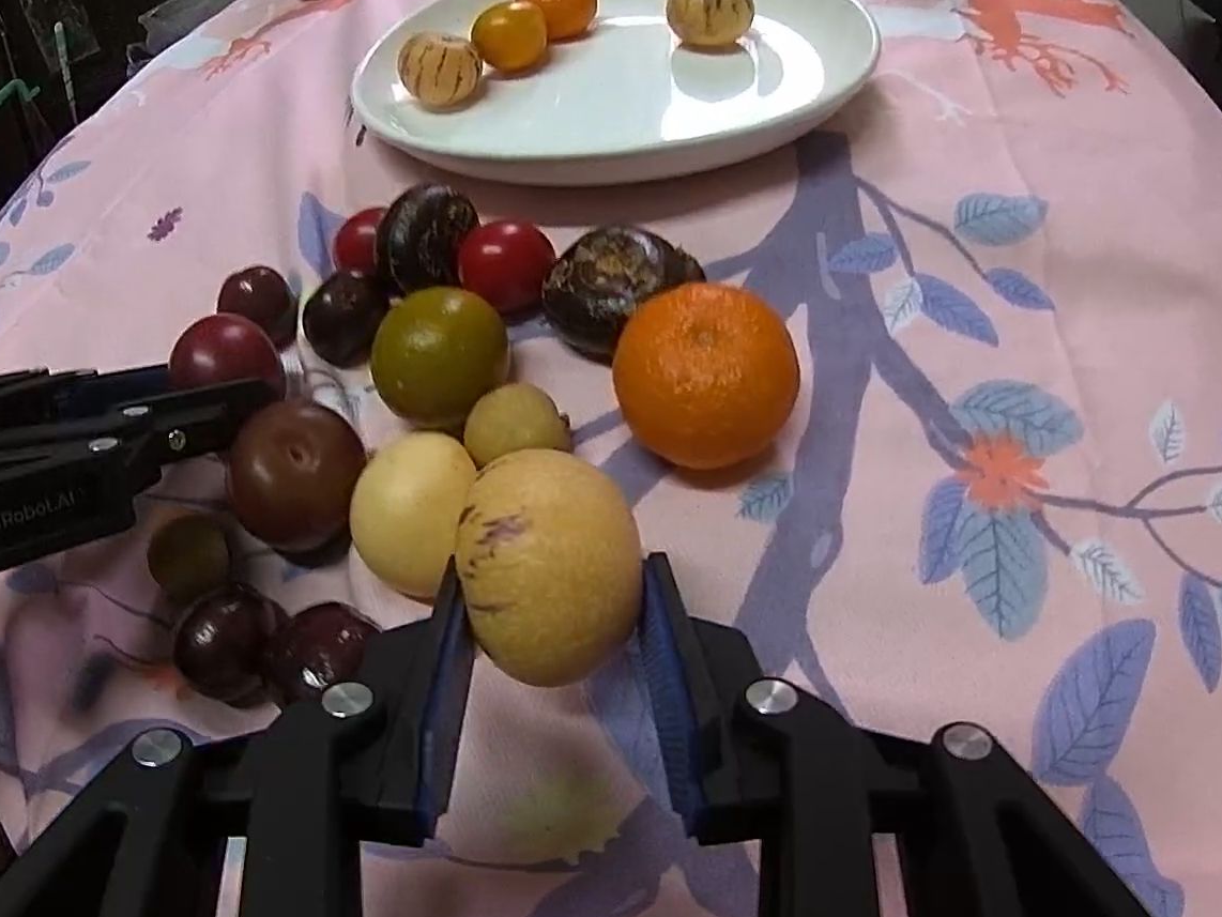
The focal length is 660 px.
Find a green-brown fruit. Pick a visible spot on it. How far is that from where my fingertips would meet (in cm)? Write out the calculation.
Where the fingertips would meet: pixel (567, 590), depth ≈ 12.9 cm
Green-brown fruit: pixel (440, 352), depth ≈ 17.1 cm
Ahead = object depth − fingertip depth = 17.1 − 12.9 = 4.2 cm
Right of the fingertips ≈ -3.3 cm
Down from the fingertips ≈ -5.1 cm
Straight-line distance = √(ahead² + right² + down²) = √(4.2² + (-3.3)² + (-5.1)²) = 7.4 cm
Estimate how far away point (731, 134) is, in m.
0.201
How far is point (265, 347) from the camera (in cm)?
18.8
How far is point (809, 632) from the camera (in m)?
0.138
